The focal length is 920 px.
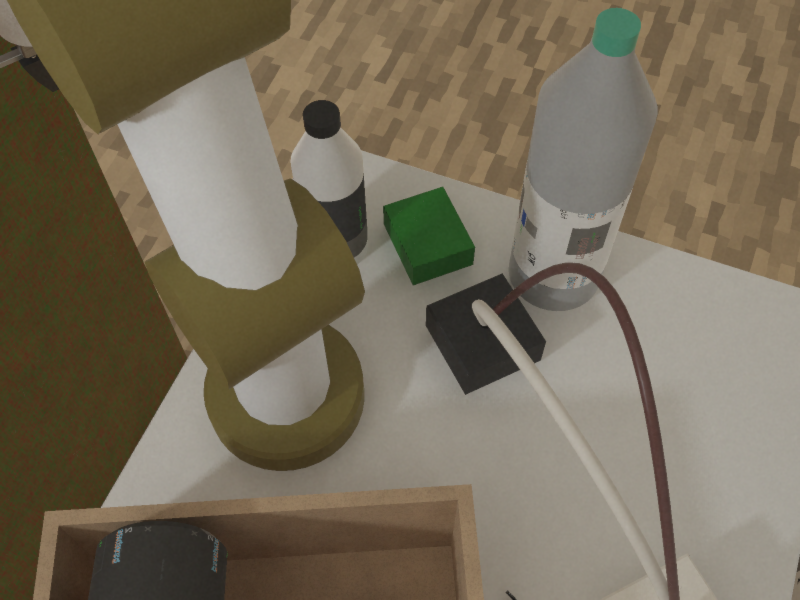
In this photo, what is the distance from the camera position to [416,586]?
73.1cm

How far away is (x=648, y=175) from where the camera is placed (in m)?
1.96

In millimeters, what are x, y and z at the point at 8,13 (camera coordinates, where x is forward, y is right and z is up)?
(768, -327, 239)

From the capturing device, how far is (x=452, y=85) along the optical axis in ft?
6.85

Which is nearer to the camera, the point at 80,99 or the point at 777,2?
the point at 80,99

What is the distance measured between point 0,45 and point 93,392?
0.61 metres

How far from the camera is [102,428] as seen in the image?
1494mm

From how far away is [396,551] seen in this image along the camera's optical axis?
2.444 feet

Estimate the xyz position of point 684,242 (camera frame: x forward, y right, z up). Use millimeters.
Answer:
(1868, 578, 117)

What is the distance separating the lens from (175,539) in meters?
0.60

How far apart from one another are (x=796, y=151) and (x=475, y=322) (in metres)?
1.46

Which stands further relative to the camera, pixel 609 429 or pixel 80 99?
pixel 609 429

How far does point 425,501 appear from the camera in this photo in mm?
646

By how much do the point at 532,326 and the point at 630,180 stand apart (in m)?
0.16

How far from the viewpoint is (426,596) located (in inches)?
28.62

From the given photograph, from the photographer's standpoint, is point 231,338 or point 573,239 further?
point 573,239

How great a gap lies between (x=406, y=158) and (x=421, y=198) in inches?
43.86
